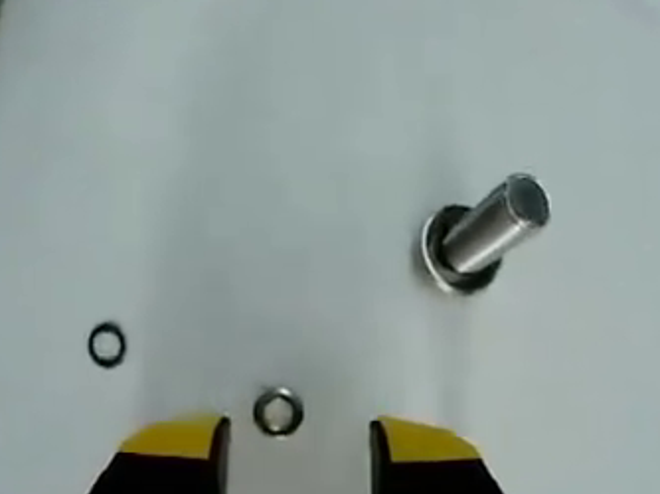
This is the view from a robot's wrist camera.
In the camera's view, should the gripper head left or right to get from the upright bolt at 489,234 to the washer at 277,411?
left
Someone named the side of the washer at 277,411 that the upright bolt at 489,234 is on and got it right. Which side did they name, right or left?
right
